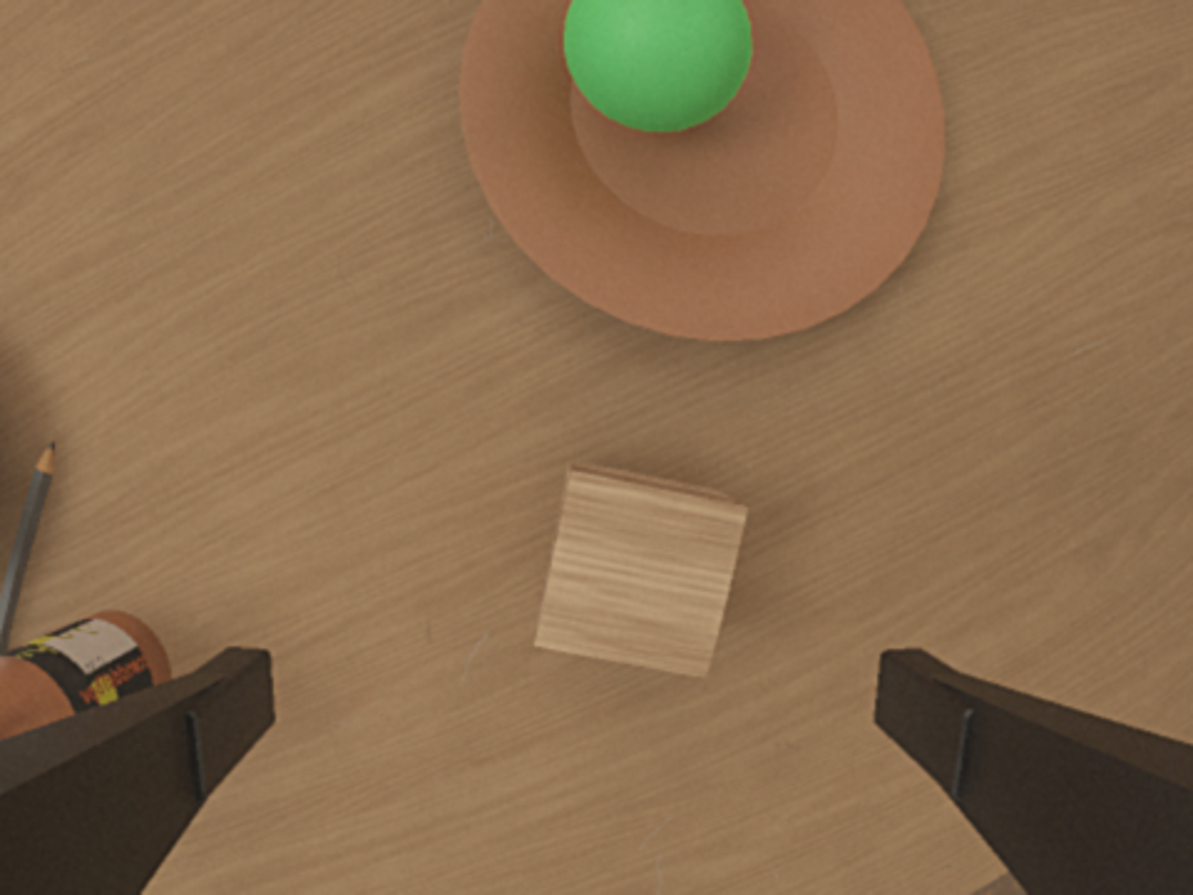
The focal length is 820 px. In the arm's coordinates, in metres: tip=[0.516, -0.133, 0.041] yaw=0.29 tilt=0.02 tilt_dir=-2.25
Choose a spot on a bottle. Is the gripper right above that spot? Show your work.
Bottle: at (41, 684)
Spot straight below the gripper: (572, 588)
Offset right in the image ≈ -0.152 m
Offset up in the image ≈ -0.032 m
Image right, in the arm's axes = (cos(yaw), sin(yaw)) = (cos(0.29), sin(0.29)) = (0.958, 0.286)
Image up, in the arm's axes = (-sin(yaw), cos(yaw)) = (-0.286, 0.958)
Move = offset right × image right + offset up × image up = -0.152 × (0.958, 0.286) + (-0.032) × (-0.286, 0.958) = (-0.136, -0.074) m
Goal = tip + move = (0.516, -0.133) + (-0.136, -0.074) = (0.380, -0.207) m
Length of the move = √((-0.136)² + (-0.074)²) = 0.155 m
Lined up (within 0.02 m)? 0.155 ≥ 0.02, so no
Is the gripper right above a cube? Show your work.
Cube: at (639, 570)
Spot straight below the gripper: (572, 588)
Offset right in the image ≈ 0.018 m
Offset up in the image ≈ 0.005 m
Image right, in the arm's axes = (cos(yaw), sin(yaw)) = (cos(0.29), sin(0.29)) = (0.958, 0.286)
Image up, in the arm's axes = (-sin(yaw), cos(yaw)) = (-0.286, 0.958)
Move = offset right × image right + offset up × image up = 0.018 × (0.958, 0.286) + 0.005 × (-0.286, 0.958) = (0.016, 0.010) m
Goal = tip + move = (0.516, -0.133) + (0.016, 0.010) = (0.532, -0.123) m
Length of the move = √(0.016² + 0.010²) = 0.019 m
Lined up (within 0.02 m)? 0.019 < 0.02, so yes
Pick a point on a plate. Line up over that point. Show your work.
Plate: at (724, 187)
Spot straight below the gripper: (572, 588)
Offset right in the image ≈ 0.050 m
Offset up in the image ≈ 0.122 m
Image right, in the arm's axes = (cos(yaw), sin(yaw)) = (cos(0.29), sin(0.29)) = (0.958, 0.286)
Image up, in the arm's axes = (-sin(yaw), cos(yaw)) = (-0.286, 0.958)
Move = offset right × image right + offset up × image up = 0.050 × (0.958, 0.286) + 0.122 × (-0.286, 0.958) = (0.013, 0.131) m
Goal = tip + move = (0.516, -0.133) + (0.013, 0.131) = (0.529, -0.002) m
Length of the move = √(0.013² + 0.131²) = 0.132 m
Lined up to begin with (within 0.02 m)? 0.132 ≥ 0.02, so no
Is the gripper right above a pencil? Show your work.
Pencil: at (21, 553)
Spot straight below the gripper: (572, 588)
Offset right in the image ≈ -0.205 m
Offset up in the image ≈ -0.006 m (measured parallel to the ground, though from here the point appears above the landing spot)
Image right, in the arm's axes = (cos(yaw), sin(yaw)) = (cos(0.29), sin(0.29)) = (0.958, 0.286)
Image up, in the arm's axes = (-sin(yaw), cos(yaw)) = (-0.286, 0.958)
Move = offset right × image right + offset up × image up = -0.205 × (0.958, 0.286) + (-0.006) × (-0.286, 0.958) = (-0.195, -0.064) m
Goal = tip + move = (0.516, -0.133) + (-0.195, -0.064) = (0.321, -0.197) m
Length of the move = √((-0.195)² + (-0.064)²) = 0.205 m
Lined up (within 0.02 m)? 0.205 ≥ 0.02, so no
